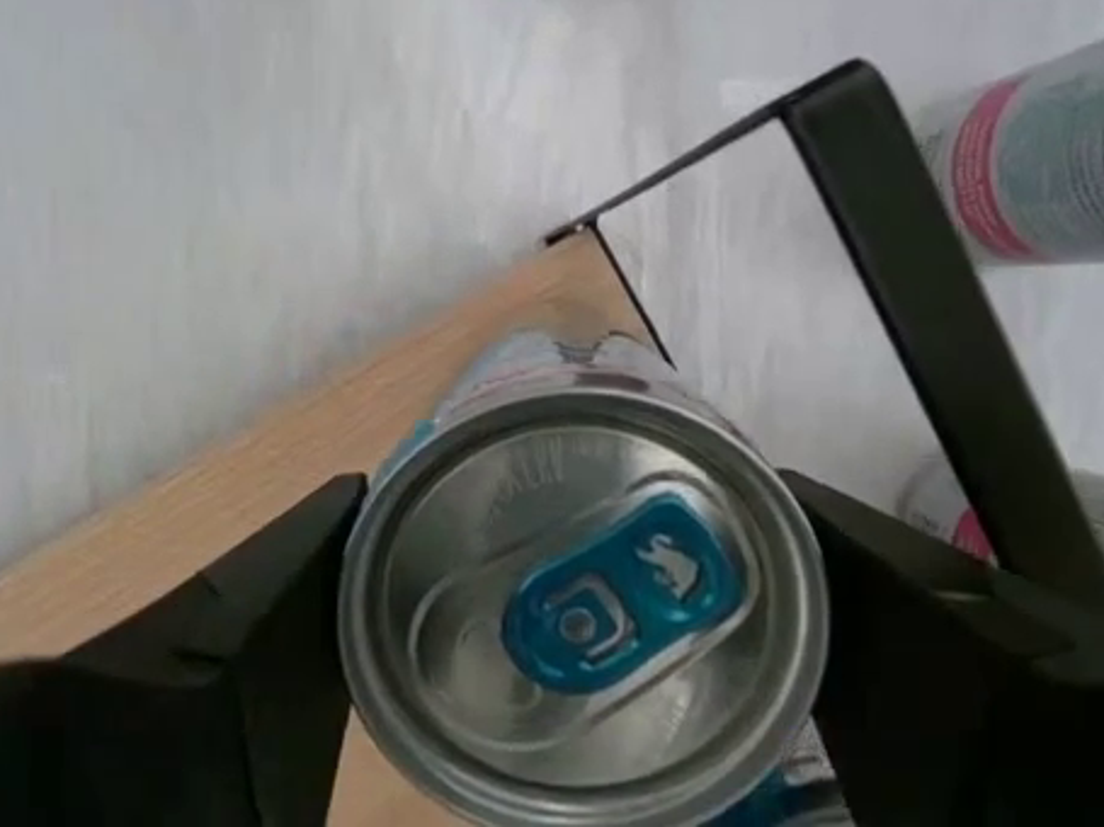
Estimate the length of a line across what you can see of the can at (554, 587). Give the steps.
Actual size: about 4.6 cm
Edge pixels: (407, 446), (756, 780)
Size in the image = sqrt((756 - 407)^2 + (780 - 446)^2) = 483 px
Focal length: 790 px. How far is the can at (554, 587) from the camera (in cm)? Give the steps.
Distance = focal length * actual size / size in the image = 790 * 4.6 / 483 = 7.5 cm
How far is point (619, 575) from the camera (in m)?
0.07
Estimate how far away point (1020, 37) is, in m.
0.25
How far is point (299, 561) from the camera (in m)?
0.08
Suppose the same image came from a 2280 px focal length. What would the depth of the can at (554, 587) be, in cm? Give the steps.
Distance = focal length * actual size / size in the image = 2280 * 4.6 / 483 = 21.7 cm
